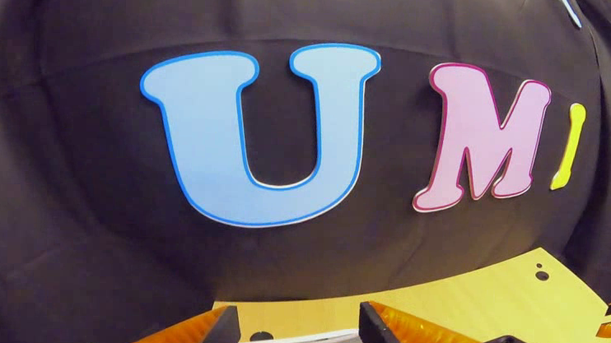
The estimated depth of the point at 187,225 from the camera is 42.0 centimeters.
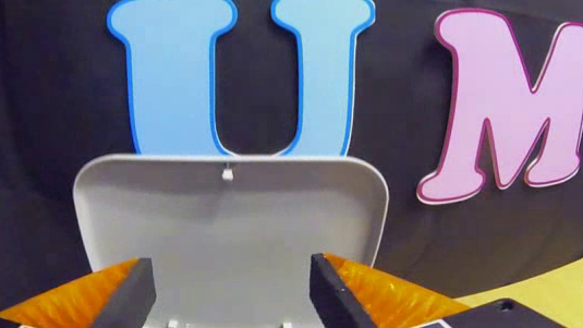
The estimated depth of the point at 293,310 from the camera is 25.8 centimeters.
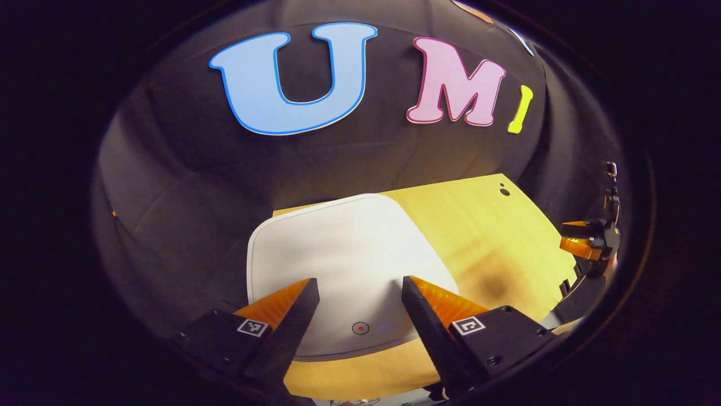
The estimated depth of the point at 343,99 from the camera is 32.7 centimeters.
